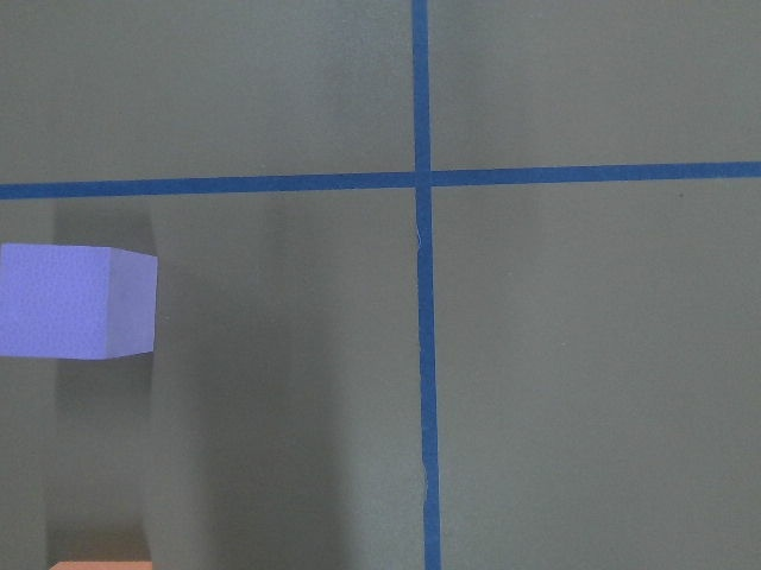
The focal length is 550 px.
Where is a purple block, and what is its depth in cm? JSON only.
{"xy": [75, 302], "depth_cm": 29.2}
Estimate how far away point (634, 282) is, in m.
0.35
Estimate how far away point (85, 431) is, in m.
0.35
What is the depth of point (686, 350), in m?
0.34
